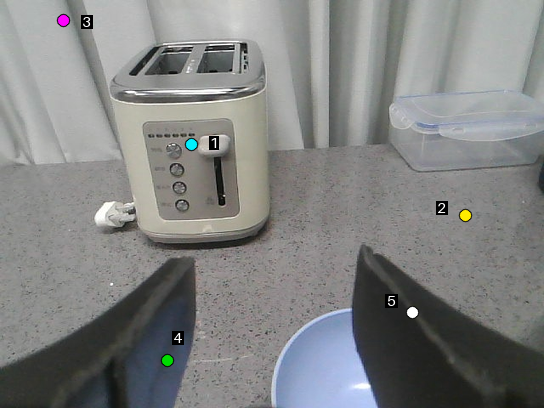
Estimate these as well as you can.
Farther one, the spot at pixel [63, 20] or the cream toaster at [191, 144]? spot at pixel [63, 20]
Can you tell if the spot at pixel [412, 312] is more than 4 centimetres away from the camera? Yes.
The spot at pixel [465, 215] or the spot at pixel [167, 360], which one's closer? spot at pixel [167, 360]
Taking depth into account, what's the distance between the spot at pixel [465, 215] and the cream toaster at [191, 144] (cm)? 33.7
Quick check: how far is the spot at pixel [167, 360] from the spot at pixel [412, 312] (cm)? 5.3
